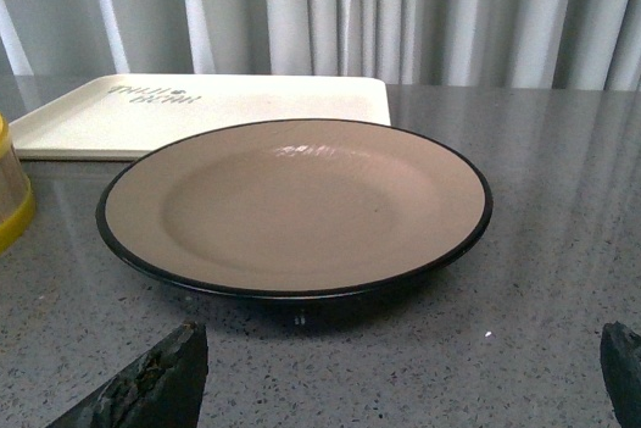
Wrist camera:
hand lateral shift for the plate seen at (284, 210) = left by 5 centimeters
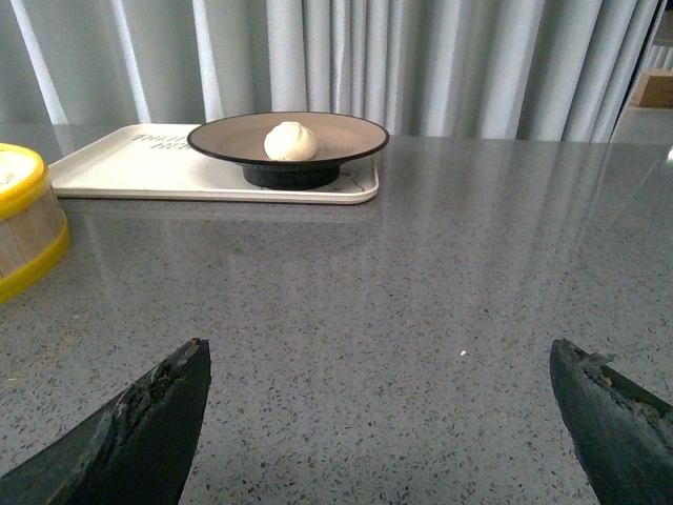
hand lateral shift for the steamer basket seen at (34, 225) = left by 23 centimeters
